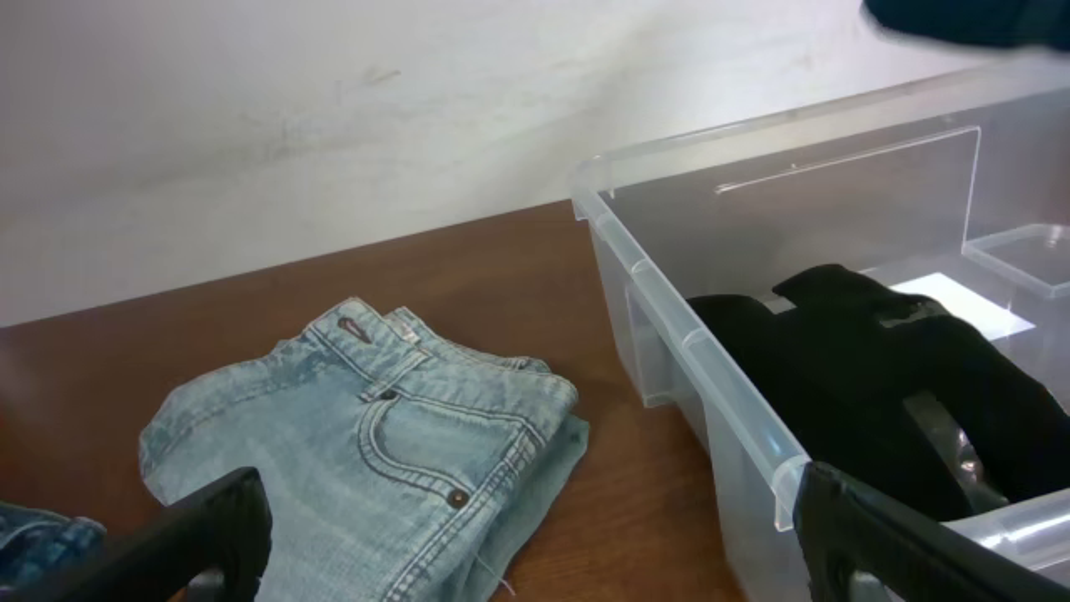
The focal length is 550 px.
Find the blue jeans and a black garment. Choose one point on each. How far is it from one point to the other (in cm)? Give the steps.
Blue jeans: pixel (410, 437), depth ≈ 30.0 cm
Black garment: pixel (866, 348), depth ≈ 25.6 cm
Difference across the image ≈ 23.3 cm
Depth difference = 30.0 - 25.6 = 4.4 cm
Straight-line distance = √(difference across the image² + depth difference²) = √(23.3² + 4.4²) = 23.7 cm
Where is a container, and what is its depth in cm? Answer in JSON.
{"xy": [900, 183], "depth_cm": 37.8}
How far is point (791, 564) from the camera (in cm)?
18.4
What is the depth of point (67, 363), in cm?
51.8
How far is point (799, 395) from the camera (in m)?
0.244
